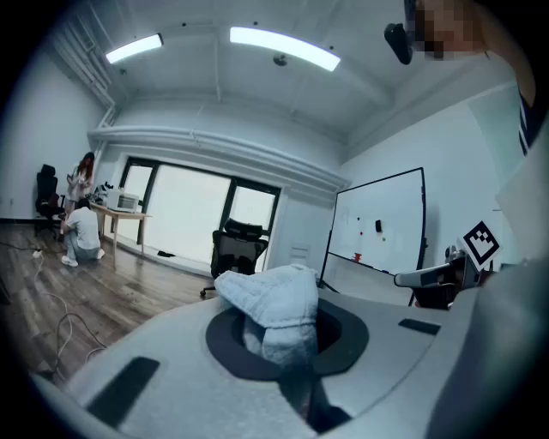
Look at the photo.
Of the chair at pixel [235, 249] and the surface at [310, 219], nearest the camera position is the chair at pixel [235, 249].
The distance from the camera to the surface at [353, 129] is 2.16 m.
The camera sees the surface at [165, 249] at a depth of 1.95 m.
The surface at [317, 127] has a depth from the camera of 2.26 m.
The surface at [239, 190] appears at a camera distance of 2.33 m.
In this image, the depth of the surface at [202, 233] is roughly 2.15 m.
